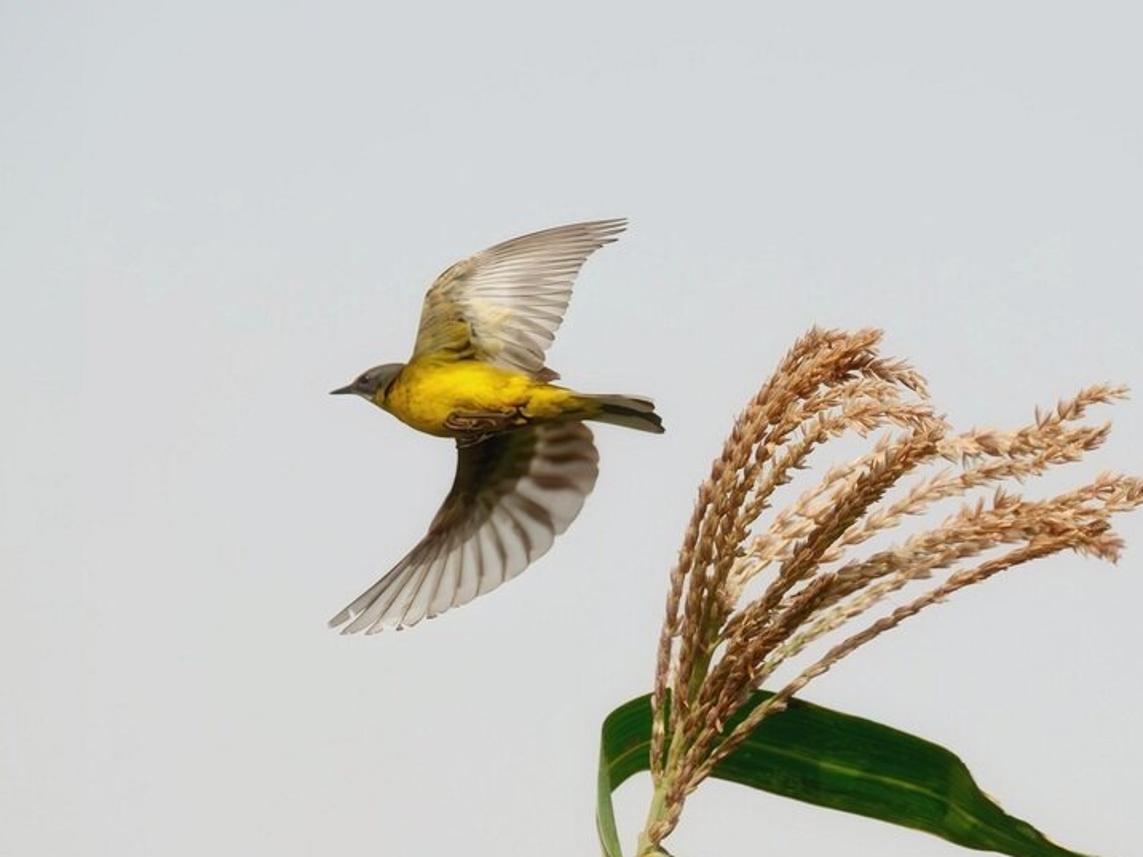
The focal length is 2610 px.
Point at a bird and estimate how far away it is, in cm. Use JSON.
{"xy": [492, 422], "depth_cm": 119.2}
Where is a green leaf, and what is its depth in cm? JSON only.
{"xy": [909, 795], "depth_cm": 116.8}
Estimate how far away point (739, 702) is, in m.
1.06
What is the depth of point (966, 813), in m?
1.15
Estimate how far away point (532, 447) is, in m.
1.23
